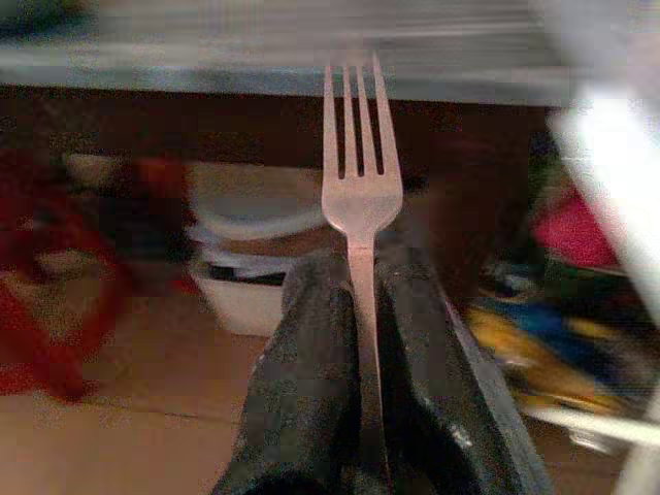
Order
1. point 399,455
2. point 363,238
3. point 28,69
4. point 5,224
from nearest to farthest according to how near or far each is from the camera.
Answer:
point 399,455 → point 363,238 → point 28,69 → point 5,224

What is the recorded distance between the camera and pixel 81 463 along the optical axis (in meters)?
0.804

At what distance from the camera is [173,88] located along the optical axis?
0.275 metres

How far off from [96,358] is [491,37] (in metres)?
1.028

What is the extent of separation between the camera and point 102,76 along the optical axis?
0.897ft

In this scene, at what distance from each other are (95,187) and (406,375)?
1053 millimetres

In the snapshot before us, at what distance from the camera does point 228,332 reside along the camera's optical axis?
96.7cm

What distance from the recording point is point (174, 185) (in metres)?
0.896

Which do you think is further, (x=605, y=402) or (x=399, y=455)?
(x=605, y=402)

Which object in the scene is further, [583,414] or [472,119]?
[583,414]

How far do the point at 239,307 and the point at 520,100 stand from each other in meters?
0.678

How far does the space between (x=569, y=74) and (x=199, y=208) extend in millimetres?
693

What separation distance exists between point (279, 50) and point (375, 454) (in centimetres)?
25.9

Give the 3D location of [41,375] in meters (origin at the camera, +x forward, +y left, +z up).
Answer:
(0.793, 0.552, -0.260)

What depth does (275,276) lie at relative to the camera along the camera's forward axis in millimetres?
749

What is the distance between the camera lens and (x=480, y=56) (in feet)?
0.806

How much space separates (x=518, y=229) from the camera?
0.841 meters

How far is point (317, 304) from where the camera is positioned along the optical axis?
0.232 ft

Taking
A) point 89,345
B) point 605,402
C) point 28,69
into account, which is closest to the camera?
point 28,69

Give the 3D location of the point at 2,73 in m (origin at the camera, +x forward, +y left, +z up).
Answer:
(0.285, 0.224, 0.115)

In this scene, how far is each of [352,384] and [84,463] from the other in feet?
3.205

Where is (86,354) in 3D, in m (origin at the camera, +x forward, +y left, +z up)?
(0.906, 0.533, -0.249)

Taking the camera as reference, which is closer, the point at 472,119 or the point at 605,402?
the point at 472,119
